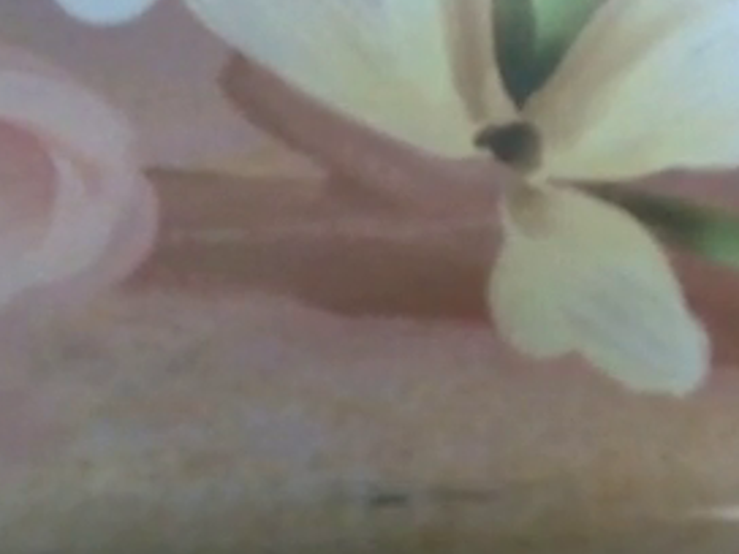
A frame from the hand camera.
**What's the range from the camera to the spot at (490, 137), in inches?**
From the viewpoint of this photo, the spot at (490, 137) is 2.4 inches away.

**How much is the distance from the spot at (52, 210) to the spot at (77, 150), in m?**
The real-world distance between the spot at (52, 210) and the spot at (77, 150) is approximately 0.004 metres.

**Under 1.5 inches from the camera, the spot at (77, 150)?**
nope

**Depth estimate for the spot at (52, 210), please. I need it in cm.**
In this image, the depth of the spot at (52, 210) is roughly 6.1 centimetres.

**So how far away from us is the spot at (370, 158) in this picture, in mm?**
The camera sees the spot at (370, 158) at a depth of 61 millimetres.

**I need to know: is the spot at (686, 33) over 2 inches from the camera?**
yep

